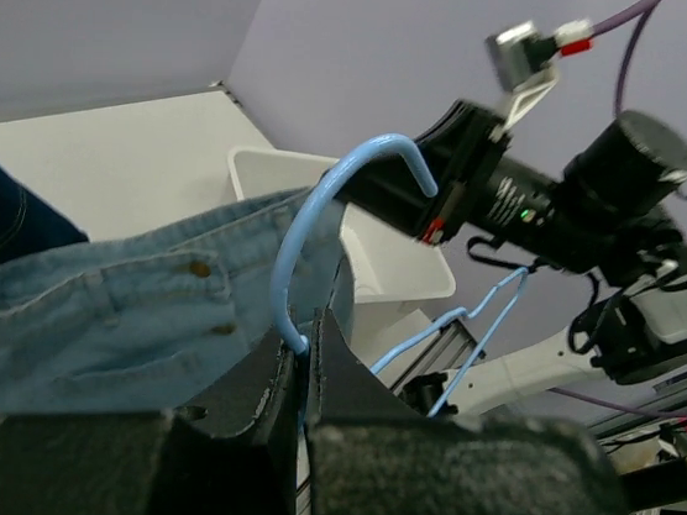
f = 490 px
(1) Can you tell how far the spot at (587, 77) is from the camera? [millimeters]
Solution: 723 millimeters
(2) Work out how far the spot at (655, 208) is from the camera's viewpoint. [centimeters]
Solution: 34.5 centimeters
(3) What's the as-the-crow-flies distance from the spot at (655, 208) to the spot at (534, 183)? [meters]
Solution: 0.087 meters
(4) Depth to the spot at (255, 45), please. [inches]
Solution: 41.3 inches
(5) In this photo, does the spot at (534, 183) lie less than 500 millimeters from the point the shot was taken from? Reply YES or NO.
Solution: YES
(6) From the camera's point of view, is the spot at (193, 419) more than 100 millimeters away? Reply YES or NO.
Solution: NO
